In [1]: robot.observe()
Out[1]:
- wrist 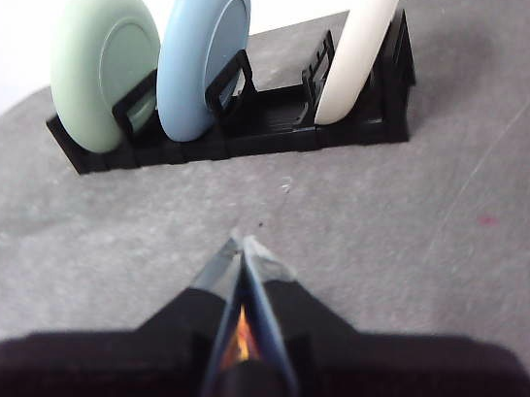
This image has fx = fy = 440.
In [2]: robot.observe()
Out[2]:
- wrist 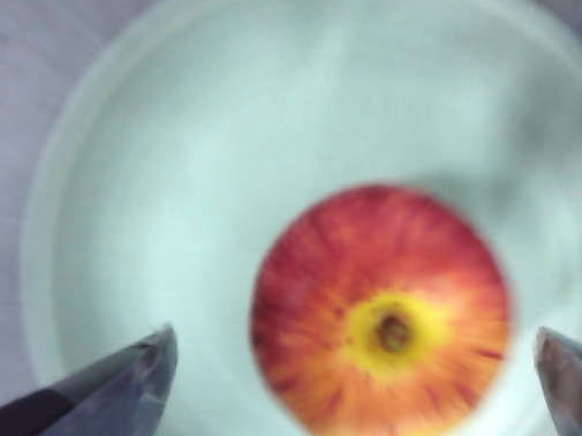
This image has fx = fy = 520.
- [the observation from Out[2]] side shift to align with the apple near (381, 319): Right 0.5 cm.
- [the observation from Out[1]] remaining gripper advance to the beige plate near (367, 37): 20.6 cm.
